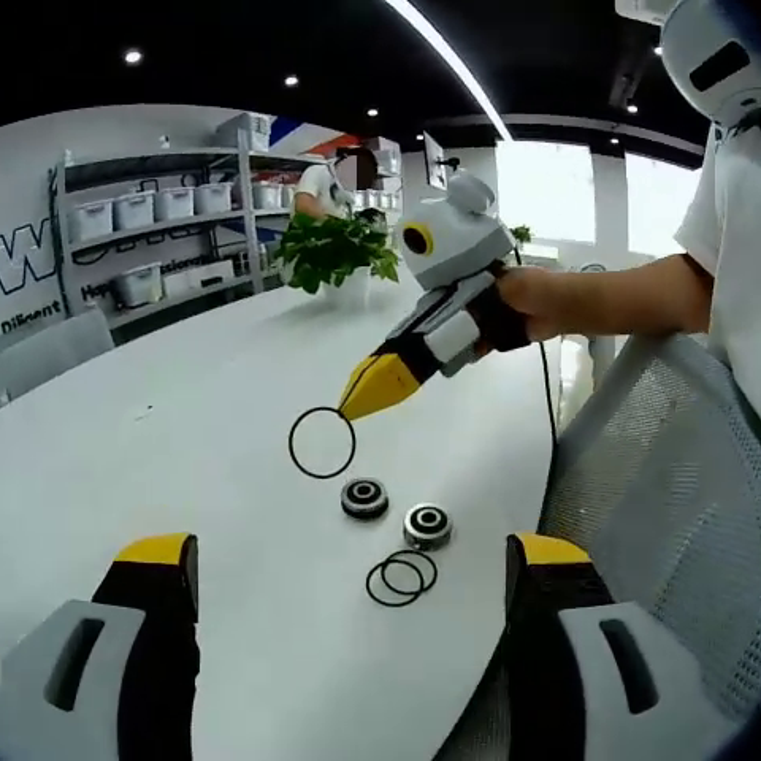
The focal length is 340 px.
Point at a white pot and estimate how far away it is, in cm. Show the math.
Location: (349, 297)
Endpoints: (322, 289), (370, 289)
Size in pixels = 370 - 322 = 48 px
Physical size ≈ 14.2 cm
Distance = focal length · physical size / size in pixels = 340 · 14.2 / 48 = 100.6 cm
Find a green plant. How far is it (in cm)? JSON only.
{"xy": [321, 249], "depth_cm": 86.1}
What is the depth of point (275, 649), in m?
0.174
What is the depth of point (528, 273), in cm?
22.2
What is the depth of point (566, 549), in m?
0.086
